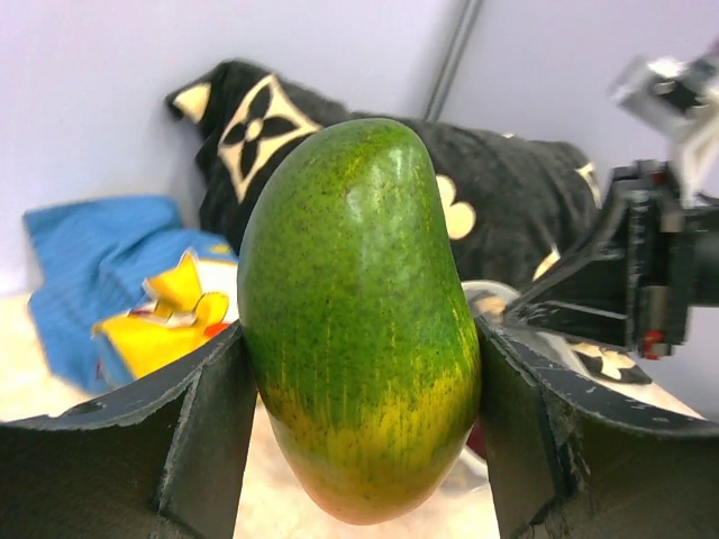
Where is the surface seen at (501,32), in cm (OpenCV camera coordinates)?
(24.5, -42.8, 78.0)

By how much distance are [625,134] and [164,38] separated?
67.8 cm

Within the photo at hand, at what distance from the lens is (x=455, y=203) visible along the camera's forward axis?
0.554m

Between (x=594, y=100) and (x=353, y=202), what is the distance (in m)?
0.768

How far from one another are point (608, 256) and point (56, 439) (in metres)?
0.265

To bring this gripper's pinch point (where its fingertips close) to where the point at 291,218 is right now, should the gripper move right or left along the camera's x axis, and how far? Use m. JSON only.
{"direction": "left", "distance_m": 0.018}

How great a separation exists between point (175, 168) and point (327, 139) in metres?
0.562

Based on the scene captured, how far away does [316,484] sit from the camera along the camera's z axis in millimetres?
108

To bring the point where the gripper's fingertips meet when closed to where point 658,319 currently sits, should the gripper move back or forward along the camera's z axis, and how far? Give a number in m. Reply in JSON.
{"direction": "forward", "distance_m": 0.086}

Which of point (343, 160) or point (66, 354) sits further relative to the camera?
point (66, 354)

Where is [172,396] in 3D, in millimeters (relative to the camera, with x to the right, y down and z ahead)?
(-35, 23, 78)

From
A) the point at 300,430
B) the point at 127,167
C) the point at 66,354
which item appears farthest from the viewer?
the point at 127,167

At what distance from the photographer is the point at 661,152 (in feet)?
2.201

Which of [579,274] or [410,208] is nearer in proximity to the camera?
[410,208]

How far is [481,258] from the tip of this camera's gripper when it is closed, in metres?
0.445

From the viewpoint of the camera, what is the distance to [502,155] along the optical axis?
606 mm

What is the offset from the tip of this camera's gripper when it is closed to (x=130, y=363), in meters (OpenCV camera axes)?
(-0.214, 0.066, 0.247)

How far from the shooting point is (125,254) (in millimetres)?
497

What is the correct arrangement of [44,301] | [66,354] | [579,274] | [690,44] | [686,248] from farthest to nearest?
[690,44] → [44,301] → [66,354] → [579,274] → [686,248]

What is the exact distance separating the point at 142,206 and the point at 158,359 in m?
0.242

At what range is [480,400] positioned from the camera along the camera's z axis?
8.0cm

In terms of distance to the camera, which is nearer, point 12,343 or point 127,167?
point 12,343

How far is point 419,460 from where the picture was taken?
101 mm

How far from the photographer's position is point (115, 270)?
47.5cm

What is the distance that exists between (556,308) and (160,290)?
363 millimetres

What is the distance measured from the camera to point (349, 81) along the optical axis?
28.64 inches

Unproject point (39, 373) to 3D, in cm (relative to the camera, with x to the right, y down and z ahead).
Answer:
(-32.9, 10.4, 43.8)
